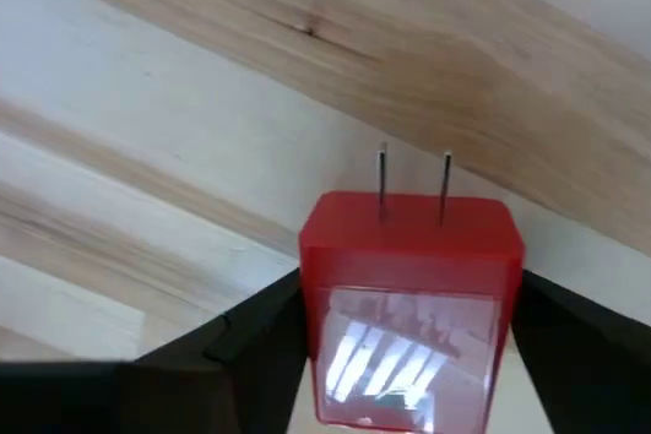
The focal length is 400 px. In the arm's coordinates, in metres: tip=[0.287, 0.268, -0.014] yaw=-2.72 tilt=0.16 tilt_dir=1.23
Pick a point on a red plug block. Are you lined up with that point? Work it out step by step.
Red plug block: pixel (410, 298)
Spot straight below the gripper: (413, 281)
Offset right in the picture ≈ 0.000 m
Offset up in the picture ≈ 0.012 m, ignoring height (the point only appears below the landing spot because of the viewpoint)
Picture right, in the arm's axes = (cos(yaw), sin(yaw)) = (cos(-2.72), sin(-2.72)) = (-0.912, -0.409)
Picture up, in the arm's axes = (-sin(yaw), cos(yaw)) = (0.409, -0.912)
Move = offset right × picture right + offset up × picture up = 0.000 × (-0.912, -0.409) + 0.012 × (0.409, -0.912) = (0.005, -0.011) m
Goal = tip + move = (0.287, 0.268) + (0.005, -0.011) = (0.292, 0.257) m
Distance to move = √(0.005² + (-0.011)²) = 0.012 m
Lined up (within 0.02 m)? 0.012 < 0.02, so yes
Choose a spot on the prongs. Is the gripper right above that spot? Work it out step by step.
Prongs: pixel (381, 186)
Spot straight below the gripper: (413, 281)
Offset right in the picture ≈ -0.008 m
Offset up in the picture ≈ 0.029 m
Picture right, in the arm's axes = (cos(yaw), sin(yaw)) = (cos(-2.72), sin(-2.72)) = (-0.912, -0.409)
Picture up, in the arm's axes = (-sin(yaw), cos(yaw)) = (0.409, -0.912)
Move = offset right × picture right + offset up × picture up = -0.008 × (-0.912, -0.409) + 0.029 × (0.409, -0.912) = (0.019, -0.023) m
Goal = tip + move = (0.287, 0.268) + (0.019, -0.023) = (0.306, 0.245) m
Distance to move = √(0.019² + (-0.023)²) = 0.030 m
Lined up (within 0.02 m)? 0.030 ≥ 0.02, so no
